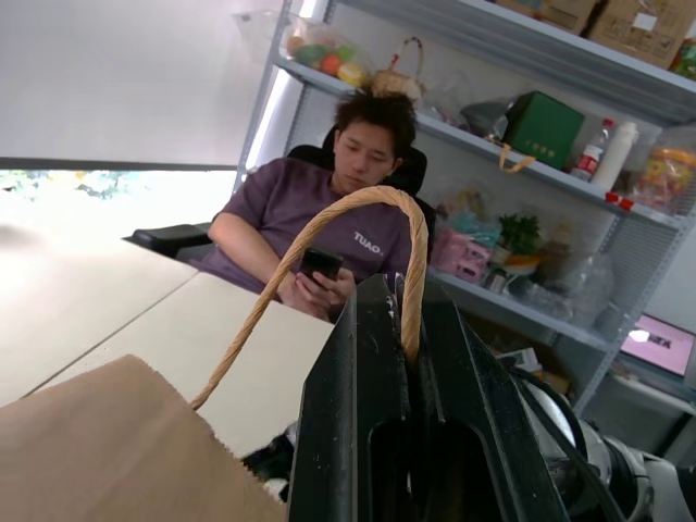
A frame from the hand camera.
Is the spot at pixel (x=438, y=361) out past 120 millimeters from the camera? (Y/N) N
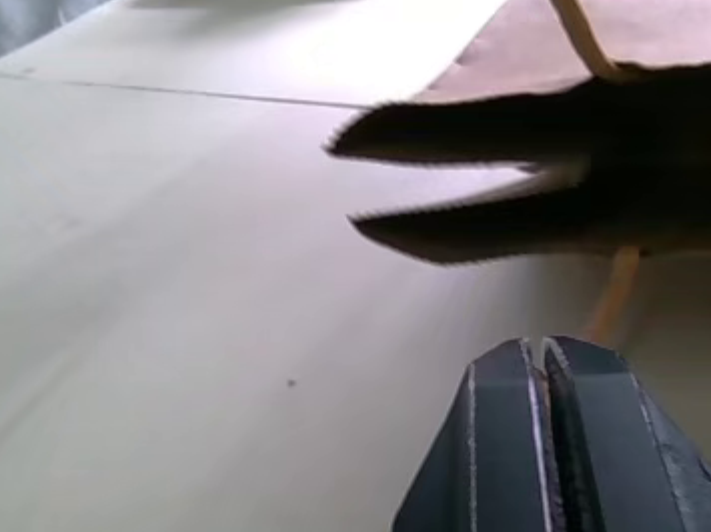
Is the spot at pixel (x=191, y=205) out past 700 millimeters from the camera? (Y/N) N
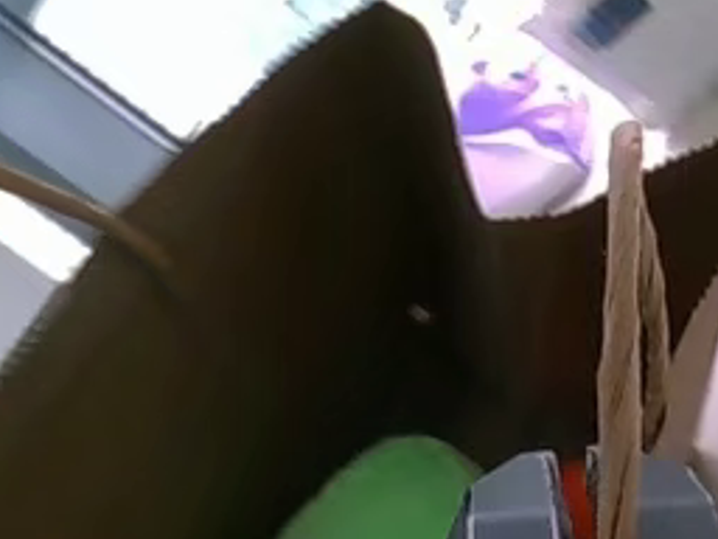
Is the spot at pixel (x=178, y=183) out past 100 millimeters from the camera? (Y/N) Y
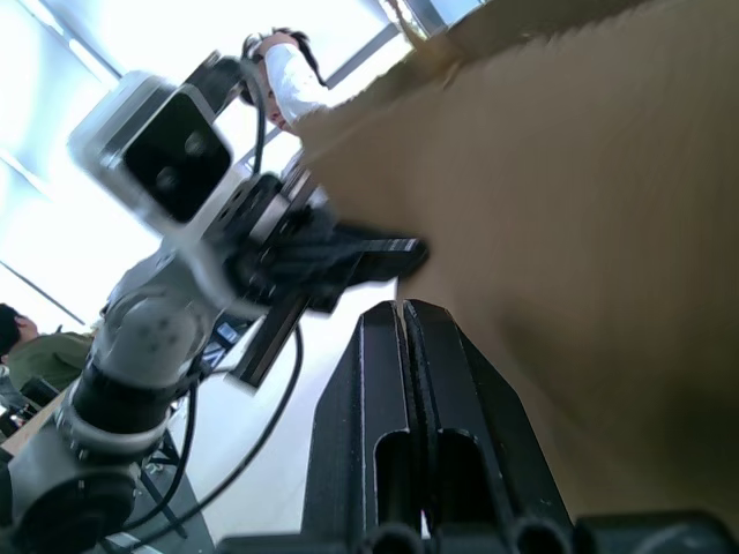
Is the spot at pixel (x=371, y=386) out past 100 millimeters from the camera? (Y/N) N
